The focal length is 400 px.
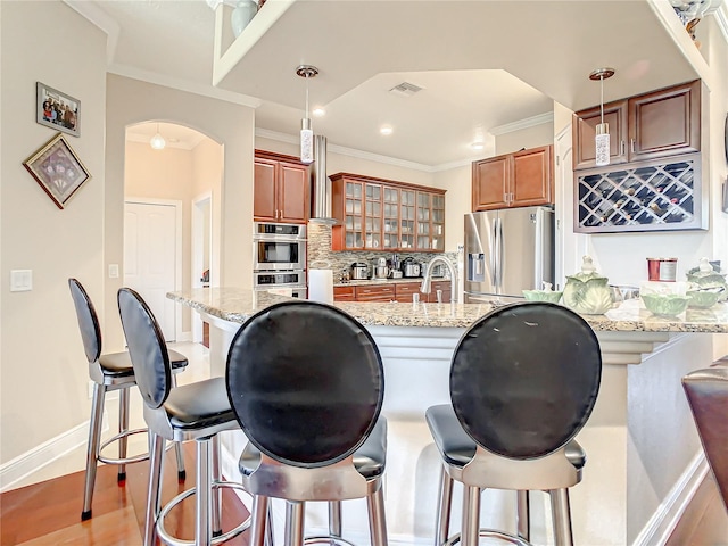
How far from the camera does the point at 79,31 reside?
8.50 feet

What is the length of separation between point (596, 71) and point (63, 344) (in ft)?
11.3

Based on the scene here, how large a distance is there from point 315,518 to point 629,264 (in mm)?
2699

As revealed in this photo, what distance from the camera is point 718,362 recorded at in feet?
2.07

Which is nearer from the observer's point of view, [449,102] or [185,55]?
[185,55]

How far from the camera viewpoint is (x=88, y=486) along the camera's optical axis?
1.84m

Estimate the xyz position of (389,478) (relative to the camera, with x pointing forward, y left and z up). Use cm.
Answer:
(149, -10, -77)

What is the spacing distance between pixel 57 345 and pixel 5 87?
1483mm

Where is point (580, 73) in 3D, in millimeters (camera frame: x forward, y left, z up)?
(2018, -1095, 1009)

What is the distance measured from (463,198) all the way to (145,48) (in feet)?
15.6

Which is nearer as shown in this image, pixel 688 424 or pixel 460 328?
pixel 460 328

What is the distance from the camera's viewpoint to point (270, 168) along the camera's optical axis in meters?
4.71

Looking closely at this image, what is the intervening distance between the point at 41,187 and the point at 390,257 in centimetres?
471

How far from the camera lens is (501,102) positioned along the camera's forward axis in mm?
4168

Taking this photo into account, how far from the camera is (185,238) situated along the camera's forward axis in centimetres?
583

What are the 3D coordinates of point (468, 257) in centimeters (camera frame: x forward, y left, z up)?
(449, -117, 17)

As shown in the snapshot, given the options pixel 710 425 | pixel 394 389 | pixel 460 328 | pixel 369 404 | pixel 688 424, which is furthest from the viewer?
pixel 688 424

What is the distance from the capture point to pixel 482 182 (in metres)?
4.50

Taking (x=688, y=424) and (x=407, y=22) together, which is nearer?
(x=407, y=22)

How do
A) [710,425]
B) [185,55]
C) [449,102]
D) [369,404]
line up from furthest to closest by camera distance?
1. [449,102]
2. [185,55]
3. [369,404]
4. [710,425]

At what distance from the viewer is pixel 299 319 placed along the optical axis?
0.87m

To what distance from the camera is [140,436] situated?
8.82 ft

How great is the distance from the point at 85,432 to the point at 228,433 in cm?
126
